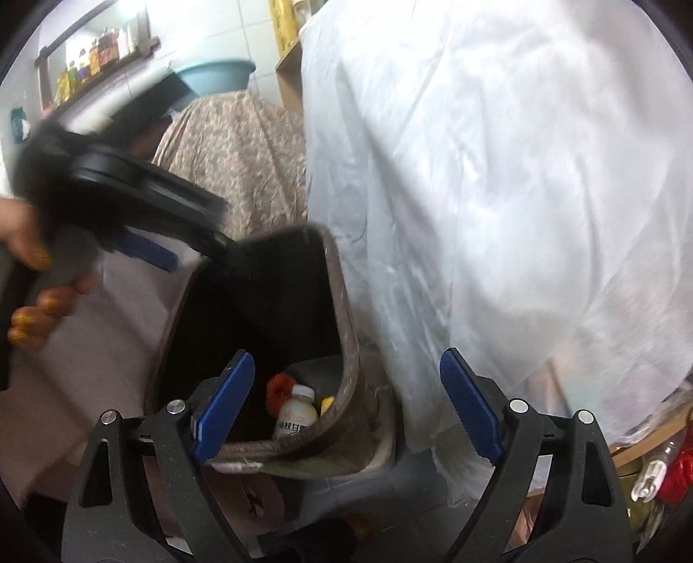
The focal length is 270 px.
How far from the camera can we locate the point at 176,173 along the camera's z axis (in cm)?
64.2

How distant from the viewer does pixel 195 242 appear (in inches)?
5.27

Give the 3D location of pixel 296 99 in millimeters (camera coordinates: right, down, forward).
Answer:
(-237, -838, 1013)

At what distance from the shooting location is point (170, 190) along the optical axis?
4.54 inches

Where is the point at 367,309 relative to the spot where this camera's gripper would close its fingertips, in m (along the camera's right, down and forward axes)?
(0.035, 0.017, 0.346)

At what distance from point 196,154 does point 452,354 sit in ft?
2.754

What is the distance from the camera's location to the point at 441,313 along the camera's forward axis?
0.651ft

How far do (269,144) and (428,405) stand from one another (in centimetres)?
78.6

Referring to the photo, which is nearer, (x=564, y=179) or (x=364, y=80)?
(x=564, y=179)

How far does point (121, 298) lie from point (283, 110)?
76.8cm

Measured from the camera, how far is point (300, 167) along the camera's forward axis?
2.605 ft

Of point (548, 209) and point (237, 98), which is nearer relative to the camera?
point (548, 209)

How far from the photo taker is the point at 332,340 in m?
0.489

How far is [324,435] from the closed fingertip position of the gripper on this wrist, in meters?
0.068

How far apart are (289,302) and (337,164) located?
25.5 centimetres

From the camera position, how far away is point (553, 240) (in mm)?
93

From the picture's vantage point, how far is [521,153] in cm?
10.0

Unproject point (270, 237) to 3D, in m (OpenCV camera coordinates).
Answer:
(-0.110, -0.061, 0.366)

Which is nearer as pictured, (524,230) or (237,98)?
(524,230)

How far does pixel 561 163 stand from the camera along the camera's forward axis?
0.263 feet

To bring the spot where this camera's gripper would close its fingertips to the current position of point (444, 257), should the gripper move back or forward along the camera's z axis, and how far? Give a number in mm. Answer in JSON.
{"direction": "forward", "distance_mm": 39}

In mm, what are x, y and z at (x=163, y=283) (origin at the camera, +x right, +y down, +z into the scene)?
(-283, 4, 337)

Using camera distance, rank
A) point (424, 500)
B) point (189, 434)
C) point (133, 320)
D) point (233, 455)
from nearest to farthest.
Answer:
1. point (189, 434)
2. point (233, 455)
3. point (133, 320)
4. point (424, 500)

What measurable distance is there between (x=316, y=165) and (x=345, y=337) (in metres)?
0.430

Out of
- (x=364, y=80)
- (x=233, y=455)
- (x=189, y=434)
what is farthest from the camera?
(x=364, y=80)

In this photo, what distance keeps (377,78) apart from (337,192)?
324 millimetres

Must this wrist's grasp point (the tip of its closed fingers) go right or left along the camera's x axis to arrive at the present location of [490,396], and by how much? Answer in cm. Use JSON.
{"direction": "right", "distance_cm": 4.8}
